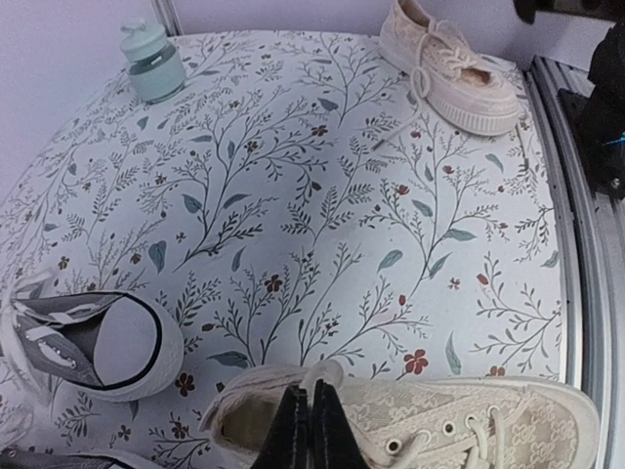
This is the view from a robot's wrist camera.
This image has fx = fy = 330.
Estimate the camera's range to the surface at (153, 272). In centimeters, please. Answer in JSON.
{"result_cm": 27.3}
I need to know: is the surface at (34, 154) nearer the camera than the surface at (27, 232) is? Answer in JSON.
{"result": false}
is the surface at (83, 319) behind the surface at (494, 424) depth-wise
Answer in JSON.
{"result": true}
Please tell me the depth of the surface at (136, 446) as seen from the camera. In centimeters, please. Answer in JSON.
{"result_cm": 19.1}
